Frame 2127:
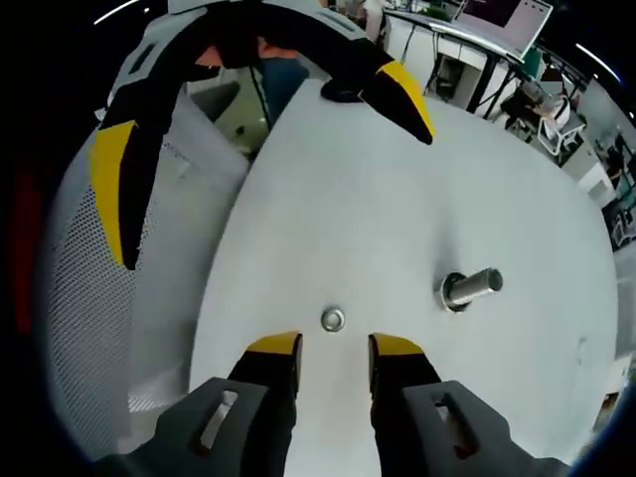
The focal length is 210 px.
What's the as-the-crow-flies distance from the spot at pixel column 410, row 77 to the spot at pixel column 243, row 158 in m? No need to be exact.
about 0.21m
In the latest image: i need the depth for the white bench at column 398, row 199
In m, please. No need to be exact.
about 0.21m
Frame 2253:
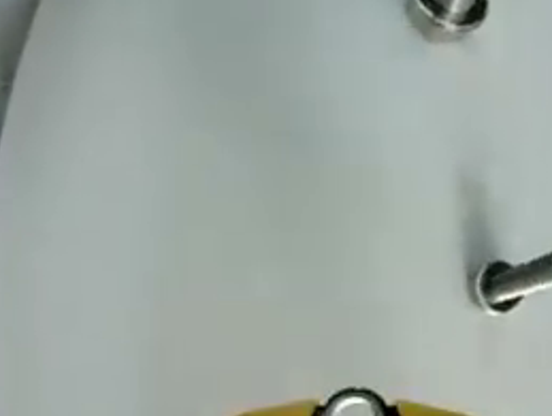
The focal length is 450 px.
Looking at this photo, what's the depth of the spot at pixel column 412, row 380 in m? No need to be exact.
about 0.15m
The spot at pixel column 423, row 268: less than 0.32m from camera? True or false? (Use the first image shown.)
true
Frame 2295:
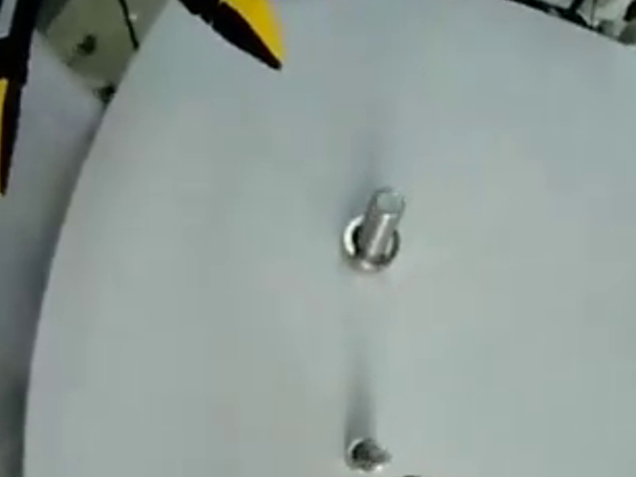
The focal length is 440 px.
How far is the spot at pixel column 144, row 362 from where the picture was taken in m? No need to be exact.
about 0.25m
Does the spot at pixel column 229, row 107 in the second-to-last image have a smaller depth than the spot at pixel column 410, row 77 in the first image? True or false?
false
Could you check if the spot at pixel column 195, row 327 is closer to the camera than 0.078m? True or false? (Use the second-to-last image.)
false
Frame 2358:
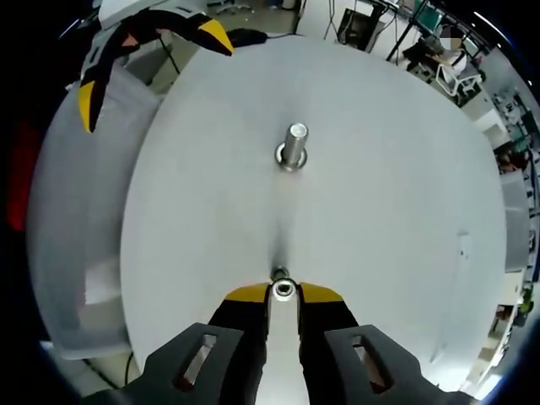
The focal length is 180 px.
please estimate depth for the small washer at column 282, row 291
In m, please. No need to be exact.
about 0.12m
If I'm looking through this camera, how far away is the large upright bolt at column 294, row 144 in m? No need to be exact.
about 0.16m
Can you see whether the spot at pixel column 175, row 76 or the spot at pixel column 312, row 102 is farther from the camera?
the spot at pixel column 175, row 76
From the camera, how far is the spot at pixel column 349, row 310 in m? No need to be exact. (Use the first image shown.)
about 0.17m
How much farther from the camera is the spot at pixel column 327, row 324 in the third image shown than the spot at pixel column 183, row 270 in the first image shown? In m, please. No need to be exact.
0.10m
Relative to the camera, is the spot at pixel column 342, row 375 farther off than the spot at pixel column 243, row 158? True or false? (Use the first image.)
false
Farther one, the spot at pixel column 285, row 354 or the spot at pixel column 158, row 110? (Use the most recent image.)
the spot at pixel column 158, row 110
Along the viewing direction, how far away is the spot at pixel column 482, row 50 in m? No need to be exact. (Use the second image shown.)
about 0.19m
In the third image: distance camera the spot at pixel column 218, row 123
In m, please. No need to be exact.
about 0.33m
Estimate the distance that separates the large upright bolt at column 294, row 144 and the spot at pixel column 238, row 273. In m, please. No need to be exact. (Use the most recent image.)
about 0.14m
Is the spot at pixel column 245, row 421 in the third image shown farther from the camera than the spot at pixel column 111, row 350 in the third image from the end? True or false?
true
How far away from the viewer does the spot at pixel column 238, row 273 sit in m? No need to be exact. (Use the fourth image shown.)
about 0.18m
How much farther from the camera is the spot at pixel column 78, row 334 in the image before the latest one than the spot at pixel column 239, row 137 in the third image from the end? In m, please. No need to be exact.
0.07m
